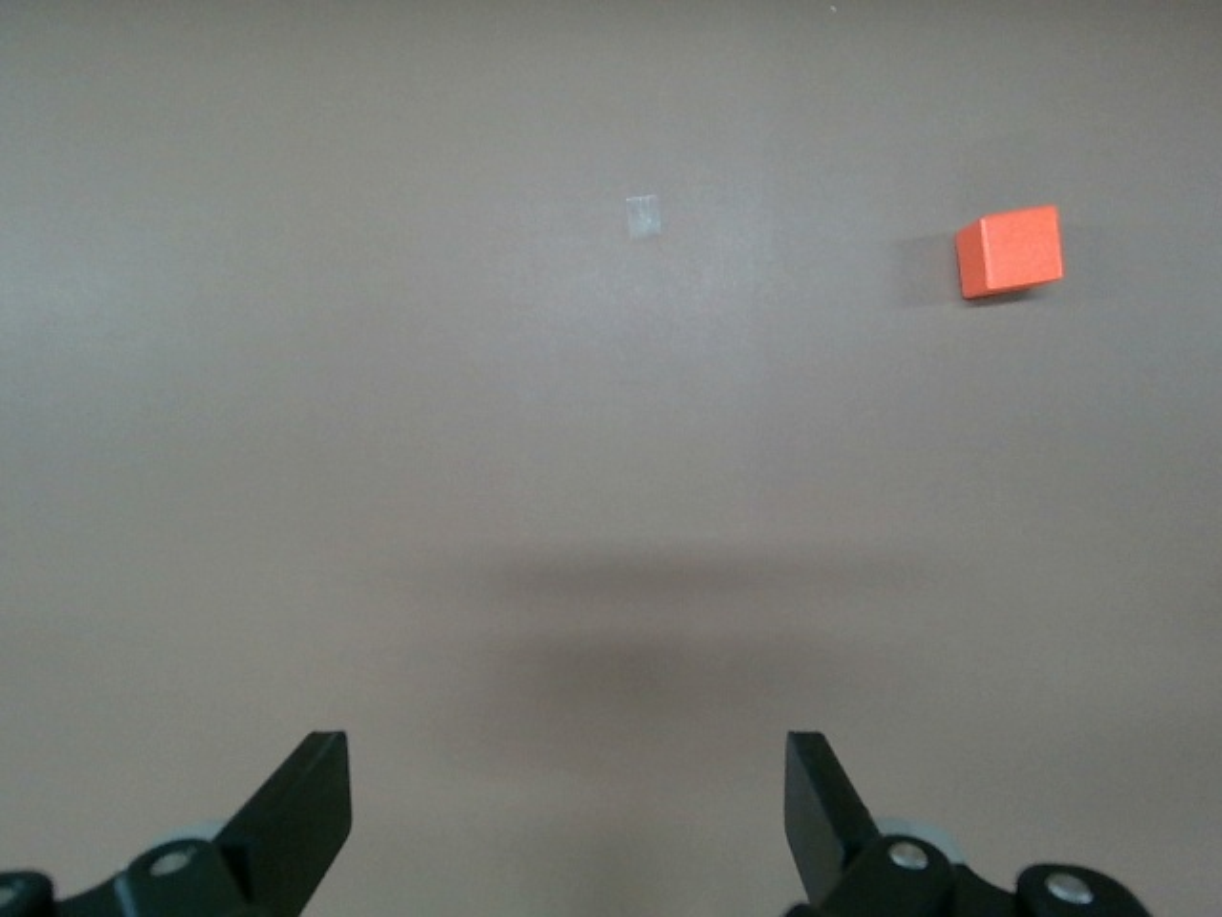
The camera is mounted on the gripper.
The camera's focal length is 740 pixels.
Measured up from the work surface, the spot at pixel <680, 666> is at 0.000 m.
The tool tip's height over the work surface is 0.412 m.
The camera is 0.567 m above the work surface.
